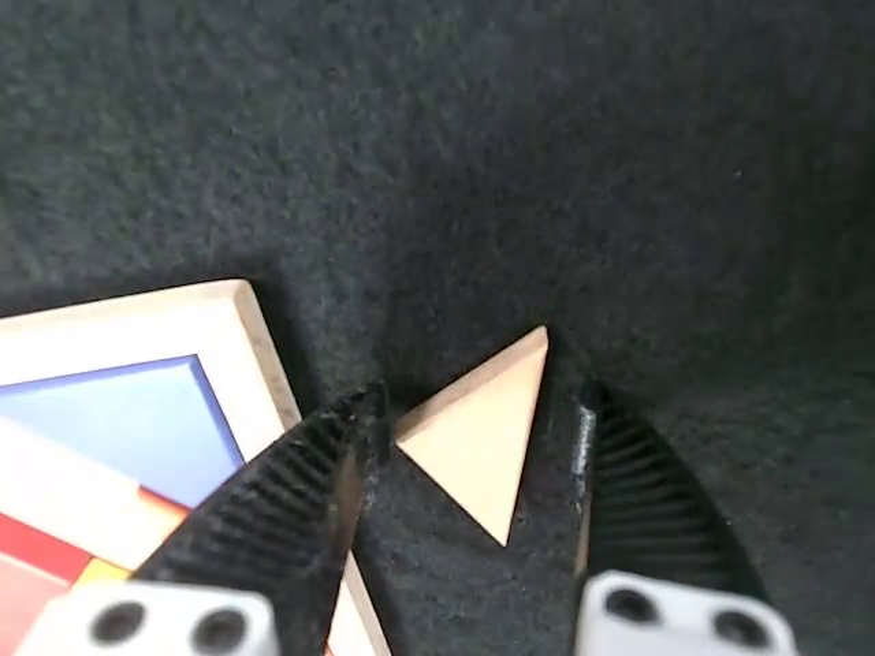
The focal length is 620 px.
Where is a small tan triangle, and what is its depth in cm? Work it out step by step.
Location: (481, 435)
Endpoints: (409, 412), (528, 437)
Size in pixels = sqrt((528 - 409)^2 + (437 - 412)^2) = 122 px
Physical size: about 2.4 cm
Distance = focal length * physical size / size in pixels = 620 * 2.4 / 122 = 12.2 cm
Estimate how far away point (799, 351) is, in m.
0.114
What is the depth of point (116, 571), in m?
0.142
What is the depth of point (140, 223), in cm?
10.7
